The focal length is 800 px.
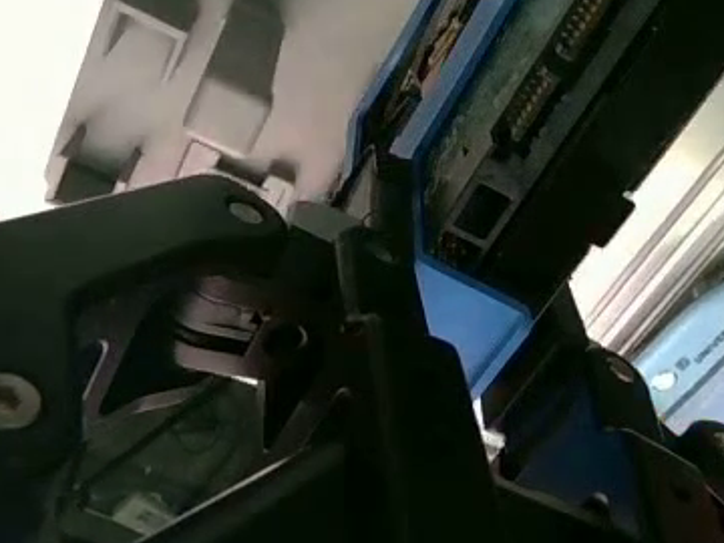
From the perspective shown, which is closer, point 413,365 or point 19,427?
point 19,427

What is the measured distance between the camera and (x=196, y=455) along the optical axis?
1.699 m

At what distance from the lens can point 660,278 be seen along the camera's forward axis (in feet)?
1.794

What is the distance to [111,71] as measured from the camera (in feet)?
1.482

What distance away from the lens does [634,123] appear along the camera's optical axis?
0.119m

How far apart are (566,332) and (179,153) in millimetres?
380

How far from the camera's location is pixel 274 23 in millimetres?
431

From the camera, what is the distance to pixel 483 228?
13.1cm

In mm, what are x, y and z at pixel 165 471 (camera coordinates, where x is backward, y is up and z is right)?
(-1711, -426, -415)

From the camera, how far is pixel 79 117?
0.468 metres

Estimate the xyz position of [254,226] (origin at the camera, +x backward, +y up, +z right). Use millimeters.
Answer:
(-111, 6, -15)

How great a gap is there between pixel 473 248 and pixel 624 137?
30mm

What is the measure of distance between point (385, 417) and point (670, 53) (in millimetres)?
70

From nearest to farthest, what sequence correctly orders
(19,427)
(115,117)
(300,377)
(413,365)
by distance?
1. (19,427)
2. (413,365)
3. (300,377)
4. (115,117)

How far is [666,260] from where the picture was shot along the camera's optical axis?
539mm

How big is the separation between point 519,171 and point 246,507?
0.245 ft

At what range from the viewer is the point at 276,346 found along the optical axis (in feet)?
0.376

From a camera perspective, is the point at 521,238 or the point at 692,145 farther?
the point at 692,145

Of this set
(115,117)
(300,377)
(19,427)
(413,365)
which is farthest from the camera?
(115,117)

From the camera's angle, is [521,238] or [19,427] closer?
[19,427]

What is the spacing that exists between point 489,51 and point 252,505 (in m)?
0.102

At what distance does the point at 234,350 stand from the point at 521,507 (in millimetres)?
46

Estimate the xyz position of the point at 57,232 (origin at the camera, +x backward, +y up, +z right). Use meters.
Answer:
(-0.093, 0.004, -0.035)
